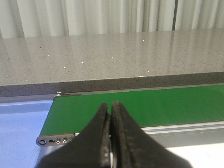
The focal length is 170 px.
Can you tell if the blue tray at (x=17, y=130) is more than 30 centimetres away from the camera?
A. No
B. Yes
B. Yes
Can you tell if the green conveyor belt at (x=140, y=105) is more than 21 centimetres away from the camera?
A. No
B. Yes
B. Yes
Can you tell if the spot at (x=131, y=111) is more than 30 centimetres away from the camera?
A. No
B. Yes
B. Yes
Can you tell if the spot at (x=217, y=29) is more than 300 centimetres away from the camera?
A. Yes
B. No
B. No
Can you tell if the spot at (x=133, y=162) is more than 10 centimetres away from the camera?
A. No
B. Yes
A. No
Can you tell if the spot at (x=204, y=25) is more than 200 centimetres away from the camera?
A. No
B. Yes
A. No
